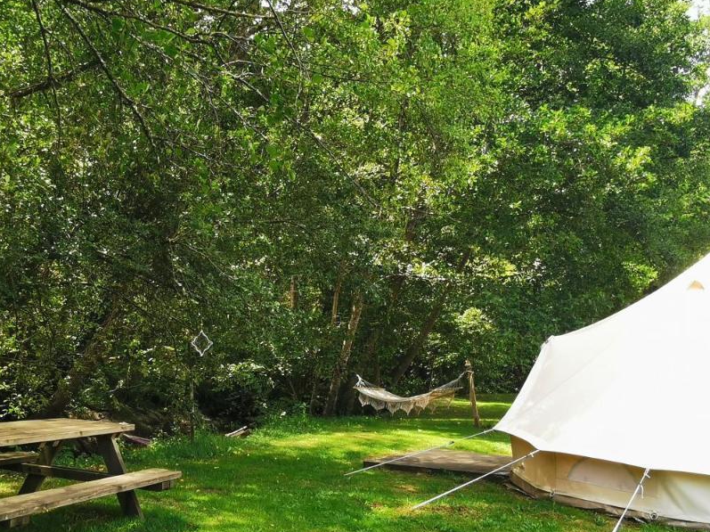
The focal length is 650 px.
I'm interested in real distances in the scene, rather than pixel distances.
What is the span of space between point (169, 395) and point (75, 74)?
5.81 meters

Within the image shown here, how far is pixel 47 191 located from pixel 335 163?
2.98 meters

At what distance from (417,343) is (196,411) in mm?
8343

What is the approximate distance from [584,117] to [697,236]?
6817mm

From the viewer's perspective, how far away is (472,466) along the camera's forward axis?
814cm

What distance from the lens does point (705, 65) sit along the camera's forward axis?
18952 mm

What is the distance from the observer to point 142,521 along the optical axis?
5.11m

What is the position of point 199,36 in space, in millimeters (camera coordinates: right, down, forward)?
(-977, -1431, 4052)

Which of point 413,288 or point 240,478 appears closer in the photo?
point 240,478

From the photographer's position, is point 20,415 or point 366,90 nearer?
point 366,90

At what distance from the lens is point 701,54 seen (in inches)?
801

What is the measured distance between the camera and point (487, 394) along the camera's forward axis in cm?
2733

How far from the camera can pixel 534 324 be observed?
44.9 feet

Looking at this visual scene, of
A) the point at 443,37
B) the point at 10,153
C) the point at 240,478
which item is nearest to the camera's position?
the point at 10,153

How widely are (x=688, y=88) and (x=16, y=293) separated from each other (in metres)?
16.2

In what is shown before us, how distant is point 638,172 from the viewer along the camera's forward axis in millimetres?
14007

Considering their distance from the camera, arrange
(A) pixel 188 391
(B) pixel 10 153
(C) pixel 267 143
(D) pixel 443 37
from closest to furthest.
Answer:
(C) pixel 267 143 → (B) pixel 10 153 → (A) pixel 188 391 → (D) pixel 443 37

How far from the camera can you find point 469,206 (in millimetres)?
14228

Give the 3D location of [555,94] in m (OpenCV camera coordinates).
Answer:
(4.78, -4.08, 16.00)

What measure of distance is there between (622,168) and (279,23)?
11672 millimetres

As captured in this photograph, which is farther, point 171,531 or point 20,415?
point 20,415

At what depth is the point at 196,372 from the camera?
28.0 feet

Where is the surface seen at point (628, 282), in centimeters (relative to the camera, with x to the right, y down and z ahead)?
(642, 40, 1561)
